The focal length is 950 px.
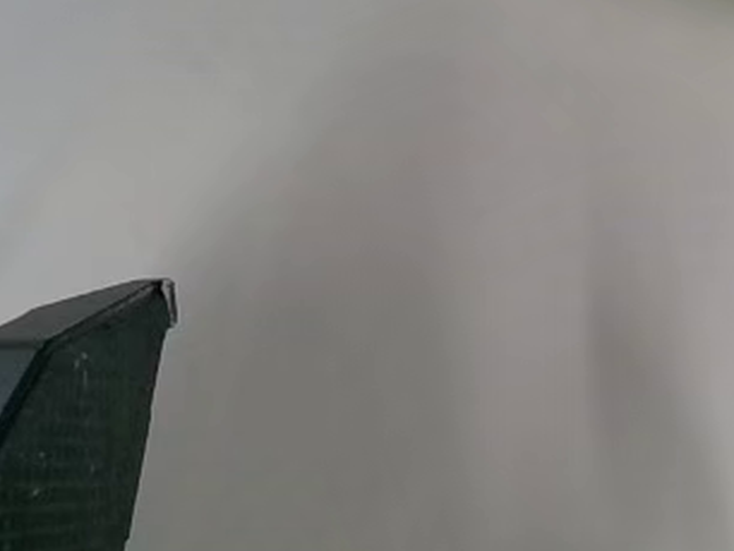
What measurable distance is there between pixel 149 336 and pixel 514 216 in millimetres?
127

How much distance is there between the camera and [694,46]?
0.27 meters

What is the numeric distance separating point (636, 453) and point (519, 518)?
0.085ft

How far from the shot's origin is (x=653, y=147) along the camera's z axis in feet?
0.76

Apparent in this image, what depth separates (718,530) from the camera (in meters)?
0.15

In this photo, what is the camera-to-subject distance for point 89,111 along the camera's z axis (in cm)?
23.8

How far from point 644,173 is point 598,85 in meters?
0.04

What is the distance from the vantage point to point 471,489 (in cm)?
16.0

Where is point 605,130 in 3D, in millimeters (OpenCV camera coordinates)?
(61, -37, 237)

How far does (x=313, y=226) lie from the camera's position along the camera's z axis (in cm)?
21.0

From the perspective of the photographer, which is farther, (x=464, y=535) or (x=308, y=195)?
(x=308, y=195)

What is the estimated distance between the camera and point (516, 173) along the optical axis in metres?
0.22

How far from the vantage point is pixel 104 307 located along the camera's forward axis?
91 mm

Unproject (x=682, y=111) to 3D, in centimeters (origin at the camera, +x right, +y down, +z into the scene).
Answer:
(8.4, -4.4, 24.5)

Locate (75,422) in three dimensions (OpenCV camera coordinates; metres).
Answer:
(-0.024, 0.012, 0.080)

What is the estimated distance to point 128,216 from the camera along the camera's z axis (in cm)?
21.1

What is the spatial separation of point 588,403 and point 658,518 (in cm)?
2.6

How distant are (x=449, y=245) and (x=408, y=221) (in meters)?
0.01

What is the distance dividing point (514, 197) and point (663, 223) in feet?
0.11
